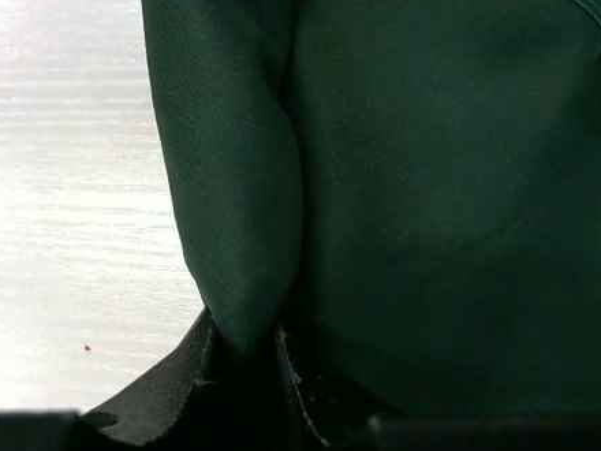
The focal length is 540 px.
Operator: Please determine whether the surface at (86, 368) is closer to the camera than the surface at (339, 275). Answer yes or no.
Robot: No.
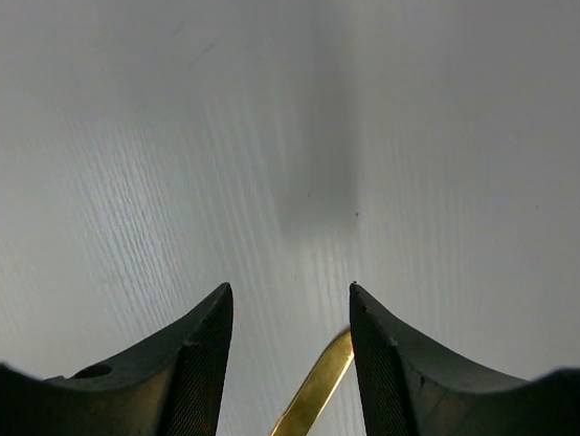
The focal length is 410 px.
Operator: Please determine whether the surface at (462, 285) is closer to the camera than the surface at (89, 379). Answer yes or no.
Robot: No.
